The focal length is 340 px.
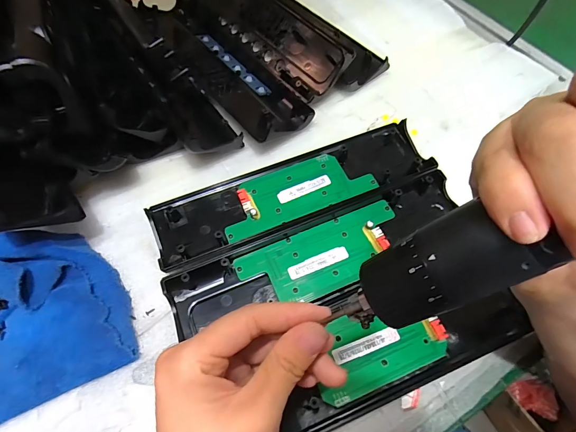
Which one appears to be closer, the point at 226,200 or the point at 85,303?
the point at 85,303

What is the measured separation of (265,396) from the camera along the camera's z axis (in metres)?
0.161

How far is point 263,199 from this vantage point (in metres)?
0.295

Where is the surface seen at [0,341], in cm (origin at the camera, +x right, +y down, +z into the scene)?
(-20.7, 9.1, 24.6)

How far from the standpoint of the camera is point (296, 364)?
0.170 m

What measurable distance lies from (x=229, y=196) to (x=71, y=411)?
0.627ft

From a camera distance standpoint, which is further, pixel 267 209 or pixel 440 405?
pixel 267 209

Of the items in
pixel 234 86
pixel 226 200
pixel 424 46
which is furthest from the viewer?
pixel 424 46

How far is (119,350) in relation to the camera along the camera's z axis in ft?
0.802

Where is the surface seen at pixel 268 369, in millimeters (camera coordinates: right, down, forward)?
(-10, 77, 170)

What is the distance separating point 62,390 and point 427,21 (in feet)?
1.694

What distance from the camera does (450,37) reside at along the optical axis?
1.336 ft

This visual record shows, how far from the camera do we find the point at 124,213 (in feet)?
0.980

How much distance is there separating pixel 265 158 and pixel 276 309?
0.186m

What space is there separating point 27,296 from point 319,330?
0.714ft

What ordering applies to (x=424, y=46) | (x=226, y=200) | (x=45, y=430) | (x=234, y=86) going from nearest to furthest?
(x=45, y=430) < (x=226, y=200) < (x=234, y=86) < (x=424, y=46)

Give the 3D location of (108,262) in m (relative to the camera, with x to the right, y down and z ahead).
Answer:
(-0.145, 0.038, 0.276)

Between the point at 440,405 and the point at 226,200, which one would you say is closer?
the point at 440,405

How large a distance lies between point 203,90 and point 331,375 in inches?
11.46

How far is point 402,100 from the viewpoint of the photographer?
360 millimetres

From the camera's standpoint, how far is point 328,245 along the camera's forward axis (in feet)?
0.907

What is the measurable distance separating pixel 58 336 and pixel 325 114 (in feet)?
0.987

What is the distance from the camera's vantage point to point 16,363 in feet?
0.780
